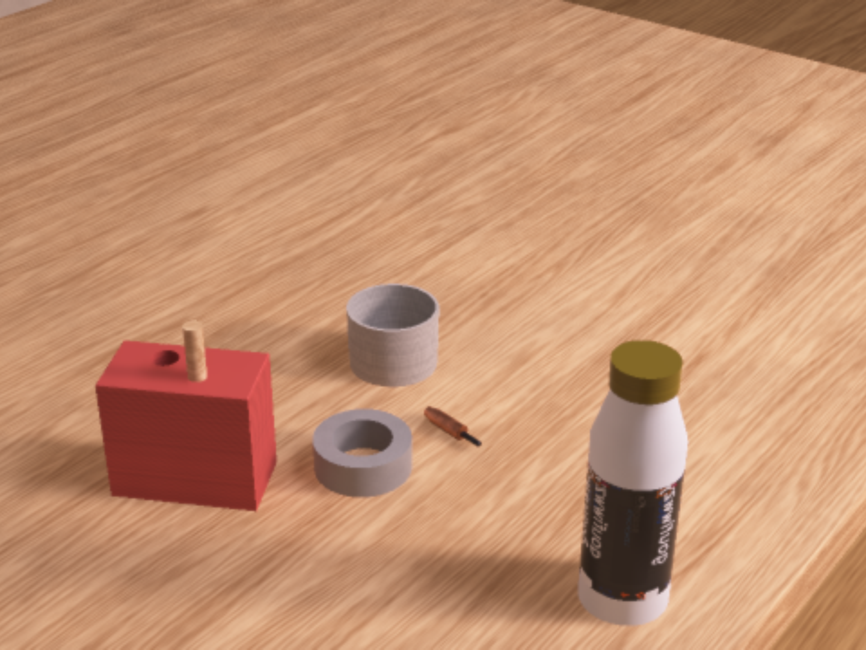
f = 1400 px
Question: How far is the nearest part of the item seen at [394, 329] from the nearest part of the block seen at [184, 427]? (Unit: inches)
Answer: 3 in

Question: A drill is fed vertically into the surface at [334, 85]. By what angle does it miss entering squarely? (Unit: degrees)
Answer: 0°

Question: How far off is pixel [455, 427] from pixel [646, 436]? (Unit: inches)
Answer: 7 in

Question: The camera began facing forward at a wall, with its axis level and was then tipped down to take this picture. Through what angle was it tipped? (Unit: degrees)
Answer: 32°

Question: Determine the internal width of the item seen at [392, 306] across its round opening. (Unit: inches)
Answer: 2 in

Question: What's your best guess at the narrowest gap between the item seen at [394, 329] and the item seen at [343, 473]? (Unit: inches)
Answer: 2 in

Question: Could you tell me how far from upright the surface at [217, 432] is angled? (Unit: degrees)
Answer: 0°

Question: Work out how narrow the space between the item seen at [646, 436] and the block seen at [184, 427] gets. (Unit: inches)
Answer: 7 in

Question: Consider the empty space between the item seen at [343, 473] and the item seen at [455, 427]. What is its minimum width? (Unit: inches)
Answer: 1 in

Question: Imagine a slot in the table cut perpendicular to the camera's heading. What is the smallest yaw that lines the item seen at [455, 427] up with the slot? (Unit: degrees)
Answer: 48°

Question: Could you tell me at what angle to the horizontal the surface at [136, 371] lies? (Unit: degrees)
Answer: 0°

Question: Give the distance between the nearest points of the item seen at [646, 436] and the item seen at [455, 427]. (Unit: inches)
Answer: 4 in

